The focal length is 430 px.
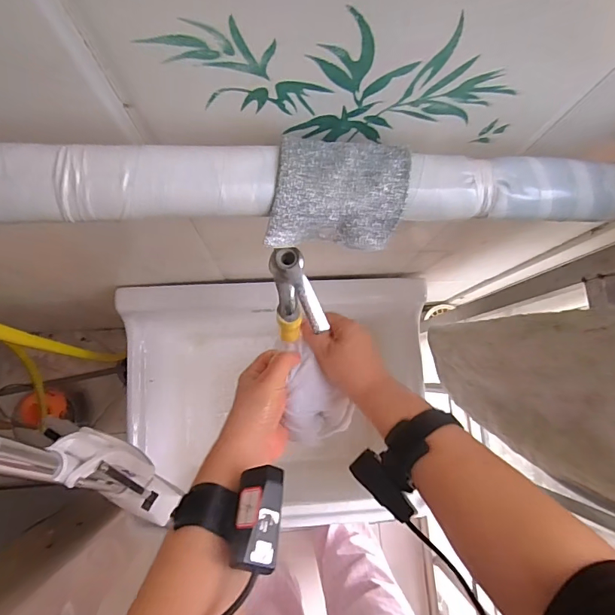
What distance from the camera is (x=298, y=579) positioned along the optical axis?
43.93 inches

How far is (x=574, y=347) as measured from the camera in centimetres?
45.0

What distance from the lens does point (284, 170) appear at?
0.27 metres

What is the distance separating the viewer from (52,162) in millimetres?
236

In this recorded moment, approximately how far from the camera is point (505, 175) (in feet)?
1.00

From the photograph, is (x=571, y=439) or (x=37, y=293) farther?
(x=37, y=293)

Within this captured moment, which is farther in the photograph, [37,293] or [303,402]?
[37,293]

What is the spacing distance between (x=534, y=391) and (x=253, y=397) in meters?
0.36

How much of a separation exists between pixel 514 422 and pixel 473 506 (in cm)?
29.2

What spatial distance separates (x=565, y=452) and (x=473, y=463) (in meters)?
0.20

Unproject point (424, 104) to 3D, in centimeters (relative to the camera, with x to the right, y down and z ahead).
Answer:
(7.7, -13.4, 28.6)

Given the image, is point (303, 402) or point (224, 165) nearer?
point (224, 165)

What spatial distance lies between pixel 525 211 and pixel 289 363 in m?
0.25

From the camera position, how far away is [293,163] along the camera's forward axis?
0.883ft

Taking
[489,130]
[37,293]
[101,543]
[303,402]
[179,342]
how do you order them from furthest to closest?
[37,293] > [179,342] > [101,543] > [303,402] > [489,130]

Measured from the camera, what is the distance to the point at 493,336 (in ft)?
1.95

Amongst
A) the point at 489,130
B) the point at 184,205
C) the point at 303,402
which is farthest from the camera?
the point at 303,402

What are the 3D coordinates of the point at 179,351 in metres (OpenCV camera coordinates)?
(-0.278, 0.097, 0.942)

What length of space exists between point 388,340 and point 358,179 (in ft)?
1.84

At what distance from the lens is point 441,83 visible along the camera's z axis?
10.50 inches

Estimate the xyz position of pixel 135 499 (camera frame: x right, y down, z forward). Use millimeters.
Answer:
(-235, 263, 594)

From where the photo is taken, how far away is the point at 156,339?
0.83m

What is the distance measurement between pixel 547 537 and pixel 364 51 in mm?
326
